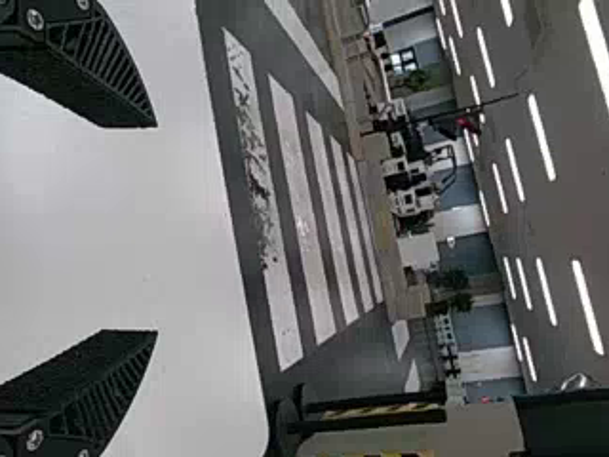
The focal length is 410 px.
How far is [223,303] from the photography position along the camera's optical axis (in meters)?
0.60

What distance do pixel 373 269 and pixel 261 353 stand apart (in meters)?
4.03

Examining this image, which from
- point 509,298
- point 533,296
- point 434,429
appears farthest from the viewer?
point 509,298

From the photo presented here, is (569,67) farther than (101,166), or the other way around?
(569,67)

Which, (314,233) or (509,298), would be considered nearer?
(314,233)

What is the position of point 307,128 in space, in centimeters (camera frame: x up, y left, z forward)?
(101.6, -2.8, 420.1)

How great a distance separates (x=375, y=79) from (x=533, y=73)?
17.122ft

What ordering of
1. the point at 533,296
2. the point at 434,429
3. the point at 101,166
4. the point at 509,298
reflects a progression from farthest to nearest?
the point at 509,298, the point at 533,296, the point at 434,429, the point at 101,166

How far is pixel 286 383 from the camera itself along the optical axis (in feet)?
8.17

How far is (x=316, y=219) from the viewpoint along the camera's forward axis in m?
3.85

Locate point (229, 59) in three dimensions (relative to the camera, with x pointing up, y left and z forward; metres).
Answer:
(1.114, 0.497, 2.716)

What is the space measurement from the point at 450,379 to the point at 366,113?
9.77m

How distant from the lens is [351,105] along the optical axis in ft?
22.08

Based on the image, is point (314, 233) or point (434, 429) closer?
point (434, 429)

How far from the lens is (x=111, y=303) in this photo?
40.7cm

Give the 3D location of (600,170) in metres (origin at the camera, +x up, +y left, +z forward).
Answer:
(0.586, -2.985, 4.156)

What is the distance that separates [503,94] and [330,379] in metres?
6.62

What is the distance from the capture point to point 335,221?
452.6cm

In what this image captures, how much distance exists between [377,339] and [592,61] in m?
3.73

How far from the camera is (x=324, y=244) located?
390.0 cm

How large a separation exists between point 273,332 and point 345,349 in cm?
152.8

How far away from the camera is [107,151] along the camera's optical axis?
45.0cm

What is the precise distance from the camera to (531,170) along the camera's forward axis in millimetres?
6854
